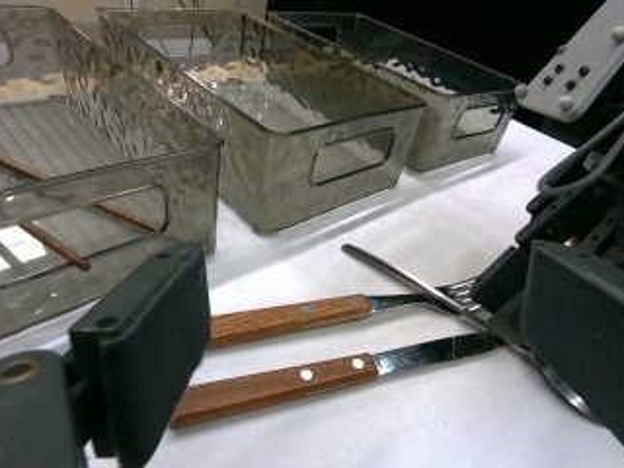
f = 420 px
### Distance from the surface at <47, 158> to the surface at <207, 357>? (in centimeters) Leave out the unit.
21.3

### Distance from the surface at <102, 238> to the surface at <312, 441>? (in centimeters) Leave out the unit.
17.1

### Distance from the surface at <361, 172> to the surface at <412, 357>? (in centimeters) Leave out the unit.
15.1

### Depth reading at the surface at <172, 123>? (in centimeters) Leave out the unit.
25.7

### camera to the surface at <412, 357> distance pls
(in centimeters) Leave out the unit.
22.1

